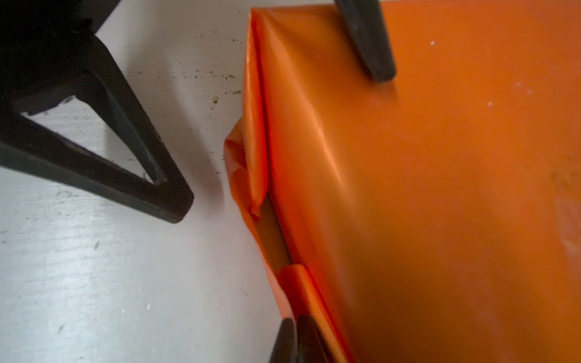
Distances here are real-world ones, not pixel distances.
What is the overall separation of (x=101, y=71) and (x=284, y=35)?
0.08m

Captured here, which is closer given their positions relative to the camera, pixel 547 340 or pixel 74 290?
pixel 547 340

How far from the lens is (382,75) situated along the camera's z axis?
90 mm

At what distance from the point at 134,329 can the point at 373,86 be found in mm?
136

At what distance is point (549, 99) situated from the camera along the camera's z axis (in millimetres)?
109

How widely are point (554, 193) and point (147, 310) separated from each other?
6.67 inches

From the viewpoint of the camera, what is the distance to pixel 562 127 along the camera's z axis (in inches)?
4.17

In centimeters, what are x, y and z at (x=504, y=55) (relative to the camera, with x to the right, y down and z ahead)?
(9.1, -5.0, 11.2)

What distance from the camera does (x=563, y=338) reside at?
0.277 ft

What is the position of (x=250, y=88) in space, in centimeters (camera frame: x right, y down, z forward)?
(-1.4, -3.1, 9.7)

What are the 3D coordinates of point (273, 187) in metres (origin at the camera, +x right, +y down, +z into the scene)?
(-0.007, 0.002, 0.116)

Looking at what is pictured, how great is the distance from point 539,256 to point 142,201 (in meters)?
0.14

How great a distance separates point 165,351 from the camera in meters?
0.12

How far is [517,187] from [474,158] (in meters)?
0.02

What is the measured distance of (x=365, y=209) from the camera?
3.31 inches

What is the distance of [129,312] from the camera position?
0.395 ft

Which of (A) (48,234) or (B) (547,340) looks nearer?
(B) (547,340)

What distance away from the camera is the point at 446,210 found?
0.09m

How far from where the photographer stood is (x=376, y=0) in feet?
0.24

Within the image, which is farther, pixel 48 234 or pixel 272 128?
pixel 48 234

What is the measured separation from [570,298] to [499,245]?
0.03 m
